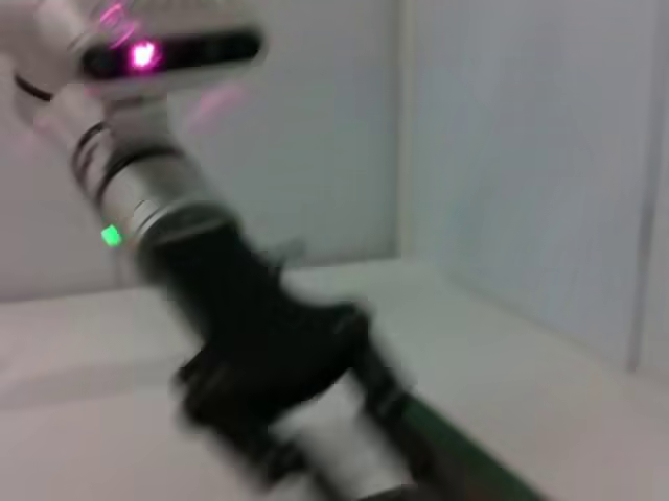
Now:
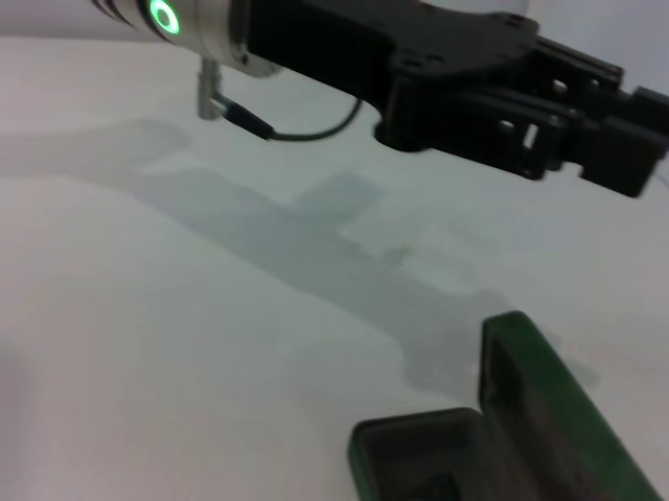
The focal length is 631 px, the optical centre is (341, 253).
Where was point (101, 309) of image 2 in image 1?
[83, 485]
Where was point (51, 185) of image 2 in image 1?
[29, 409]
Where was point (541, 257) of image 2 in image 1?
[431, 391]
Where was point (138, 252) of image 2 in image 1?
[107, 442]
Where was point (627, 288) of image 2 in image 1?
[499, 401]
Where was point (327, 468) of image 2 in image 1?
out of view
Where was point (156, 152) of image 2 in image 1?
[112, 372]
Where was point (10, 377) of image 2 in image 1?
out of view
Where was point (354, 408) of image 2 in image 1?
out of view
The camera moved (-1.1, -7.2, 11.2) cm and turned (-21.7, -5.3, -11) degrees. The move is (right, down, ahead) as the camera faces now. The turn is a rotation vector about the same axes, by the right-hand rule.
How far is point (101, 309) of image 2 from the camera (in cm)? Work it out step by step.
Same point in image 1: (83, 485)
Lens distortion: small
Without the rotation = (83, 485) rotated by (21.7, 5.3, 11) degrees = (145, 191)
Parallax in y = 191 - 309 = -118 px
Pixels from centre = 191 - 253 = -62 px
Depth = (focal length × move down - pixels from centre × move ahead) / parallax = (631 × (-7.2) - (-62) × 11.2) / (-118) = (-4543.2 - (-694.4)) / (-118) = -3848.8 / (-118) = 32.6 cm
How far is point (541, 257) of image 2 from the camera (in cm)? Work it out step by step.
Same point in image 1: (431, 391)
Lens distortion: small
Without the rotation = (431, 391) rotated by (21.7, 5.3, 11) degrees = (485, 171)
Parallax in y = 171 - 257 = -86 px
Pixels from centre = 171 - 253 = -82 px
Depth = (focal length × move down - pixels from centre × move ahead) / parallax = (631 × (-7.2) - (-82) × 11.2) / (-86) = (-4543.2 - (-918.4)) / (-86) = -3624.8 / (-86) = 42.1 cm
